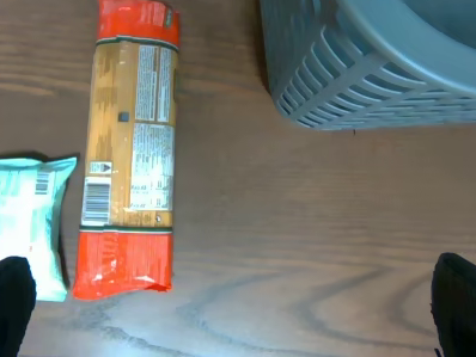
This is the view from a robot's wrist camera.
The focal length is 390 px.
Of the teal packet near column 26, row 182 and the orange-ended packet near column 124, row 237, how many sit further left in the photo than the orange-ended packet near column 124, row 237: one or none?

one

Within the frame, could more equal-width items be lined up side by side to the right of the orange-ended packet near column 124, row 237 than to its left?

yes

